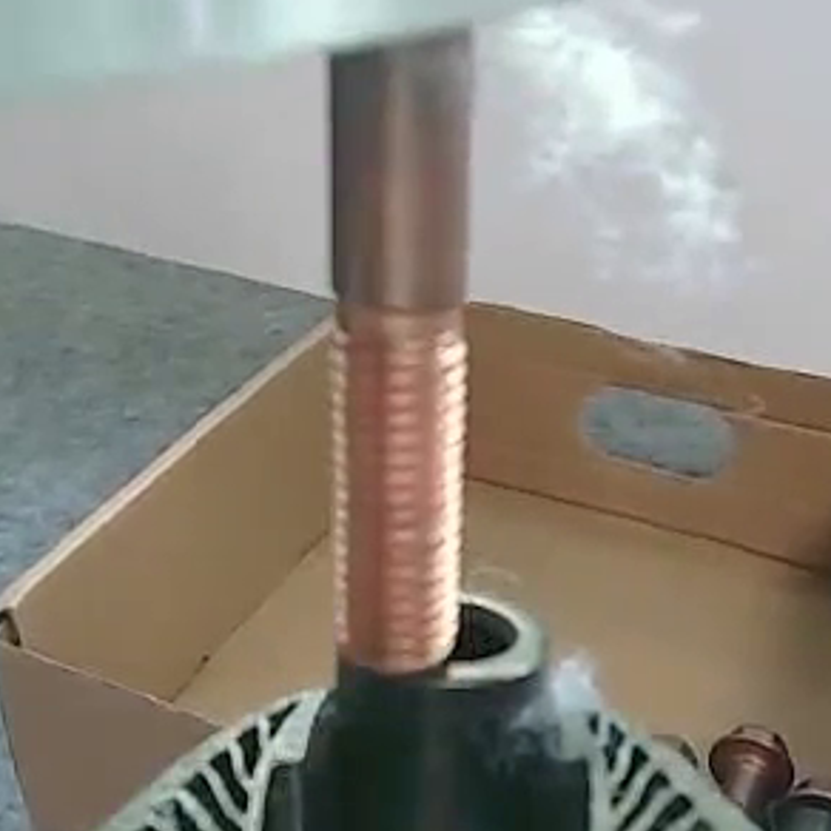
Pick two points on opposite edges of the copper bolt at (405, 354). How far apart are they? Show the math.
Physical span ≈ 1.0 cm
Edges: (334, 354), (465, 354)
Apparent span = 465 - 334 = 131 px
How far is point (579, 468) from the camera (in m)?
0.420
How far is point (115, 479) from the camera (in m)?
0.429
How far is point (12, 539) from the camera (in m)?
0.398
